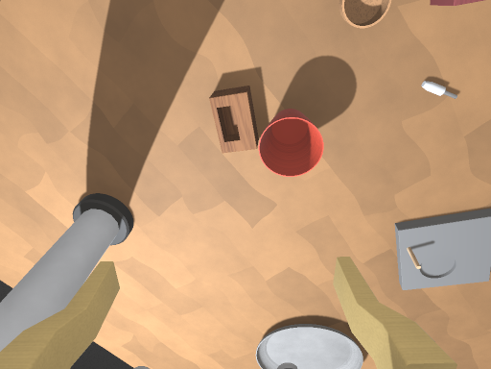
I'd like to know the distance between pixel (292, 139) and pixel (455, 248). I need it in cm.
around 28.1 cm
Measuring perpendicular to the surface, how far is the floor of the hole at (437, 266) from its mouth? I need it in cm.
around 0.5 cm
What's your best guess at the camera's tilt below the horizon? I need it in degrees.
around 58 deg
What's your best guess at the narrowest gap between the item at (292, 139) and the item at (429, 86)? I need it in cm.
around 12.5 cm
